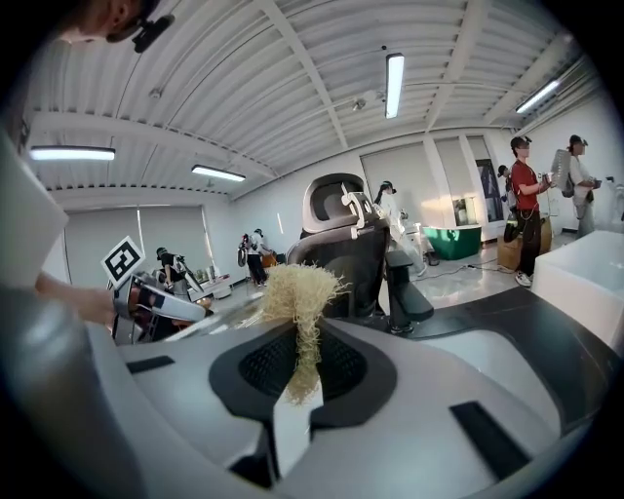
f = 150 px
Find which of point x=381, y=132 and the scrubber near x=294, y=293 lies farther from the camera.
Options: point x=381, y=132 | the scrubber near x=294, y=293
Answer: point x=381, y=132
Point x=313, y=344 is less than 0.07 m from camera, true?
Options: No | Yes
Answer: No
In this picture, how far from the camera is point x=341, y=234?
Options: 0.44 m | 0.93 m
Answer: 0.44 m
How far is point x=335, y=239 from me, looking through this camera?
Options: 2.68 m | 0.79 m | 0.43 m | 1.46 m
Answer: 0.43 m
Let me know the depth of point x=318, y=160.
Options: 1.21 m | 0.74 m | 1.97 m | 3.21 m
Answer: 3.21 m
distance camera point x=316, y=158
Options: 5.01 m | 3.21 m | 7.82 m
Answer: 3.21 m
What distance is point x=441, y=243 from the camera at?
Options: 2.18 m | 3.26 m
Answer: 2.18 m
